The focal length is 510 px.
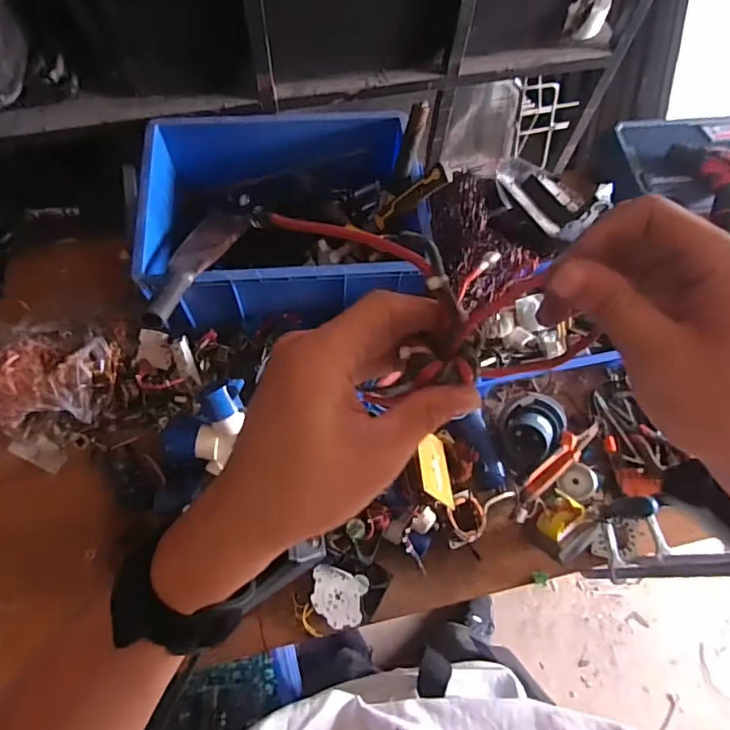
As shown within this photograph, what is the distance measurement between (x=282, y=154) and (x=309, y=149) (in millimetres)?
57

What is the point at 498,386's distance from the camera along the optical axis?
95.9 centimetres

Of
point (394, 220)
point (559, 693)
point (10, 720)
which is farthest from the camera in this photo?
point (559, 693)

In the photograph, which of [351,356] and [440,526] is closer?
[351,356]

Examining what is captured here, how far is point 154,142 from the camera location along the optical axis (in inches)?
35.25

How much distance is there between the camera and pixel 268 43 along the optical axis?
2.870ft

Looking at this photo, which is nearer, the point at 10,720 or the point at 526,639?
the point at 10,720

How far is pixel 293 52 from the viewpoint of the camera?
0.904 m

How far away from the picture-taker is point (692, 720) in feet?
4.596

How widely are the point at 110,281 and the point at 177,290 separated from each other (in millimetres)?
379

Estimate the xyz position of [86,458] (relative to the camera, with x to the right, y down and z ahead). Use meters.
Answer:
(-0.466, 0.156, 0.851)

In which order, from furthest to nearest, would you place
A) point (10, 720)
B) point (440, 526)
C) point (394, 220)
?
point (394, 220) > point (440, 526) > point (10, 720)

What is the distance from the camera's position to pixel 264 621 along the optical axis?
73.9 centimetres

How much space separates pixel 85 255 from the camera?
103.1 centimetres

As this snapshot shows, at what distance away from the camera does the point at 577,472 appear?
0.875 m

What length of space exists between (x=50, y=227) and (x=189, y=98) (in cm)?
74.0

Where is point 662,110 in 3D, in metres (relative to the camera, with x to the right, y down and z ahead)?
(0.997, -0.854, 1.704)

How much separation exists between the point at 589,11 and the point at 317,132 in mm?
605

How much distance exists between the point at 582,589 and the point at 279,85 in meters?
1.536

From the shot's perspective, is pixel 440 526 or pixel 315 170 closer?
pixel 440 526

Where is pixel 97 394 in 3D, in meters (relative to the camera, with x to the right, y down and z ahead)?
(-0.454, 0.050, 0.862)

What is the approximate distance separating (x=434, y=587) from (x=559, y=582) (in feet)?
2.911

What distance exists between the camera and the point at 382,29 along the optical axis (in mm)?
904
